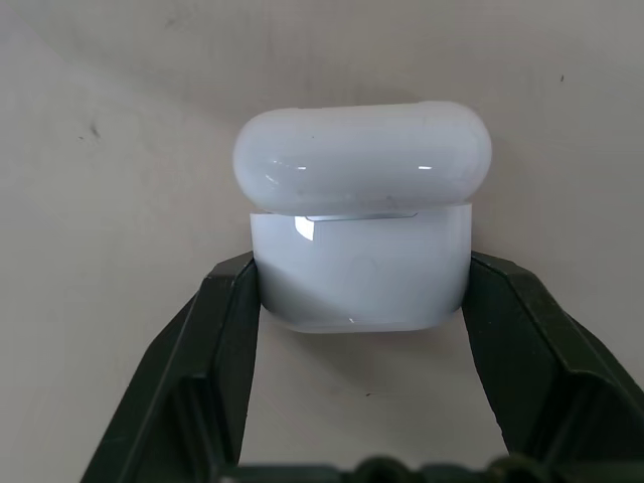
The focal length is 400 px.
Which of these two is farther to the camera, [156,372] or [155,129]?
[155,129]

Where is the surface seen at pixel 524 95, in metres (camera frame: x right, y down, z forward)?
(0.048, -0.035, 0.093)

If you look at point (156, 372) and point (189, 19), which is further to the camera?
point (189, 19)

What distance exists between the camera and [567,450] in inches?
2.55

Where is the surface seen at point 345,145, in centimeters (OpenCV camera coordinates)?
(0.4, -1.7, 7.0)

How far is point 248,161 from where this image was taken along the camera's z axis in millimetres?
74

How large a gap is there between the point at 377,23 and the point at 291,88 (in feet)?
0.09

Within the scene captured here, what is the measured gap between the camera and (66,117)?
0.345 ft

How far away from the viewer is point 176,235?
0.342 ft

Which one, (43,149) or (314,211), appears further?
(43,149)

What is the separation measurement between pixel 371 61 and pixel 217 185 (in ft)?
0.16

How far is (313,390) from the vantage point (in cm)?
9.6

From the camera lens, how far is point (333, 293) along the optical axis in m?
0.09

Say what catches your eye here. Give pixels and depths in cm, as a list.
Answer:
- white case (361, 215): 8.1 cm

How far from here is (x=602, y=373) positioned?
0.197 ft

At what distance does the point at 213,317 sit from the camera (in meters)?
0.07

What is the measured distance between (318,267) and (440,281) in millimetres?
26

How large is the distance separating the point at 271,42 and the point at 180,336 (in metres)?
0.07
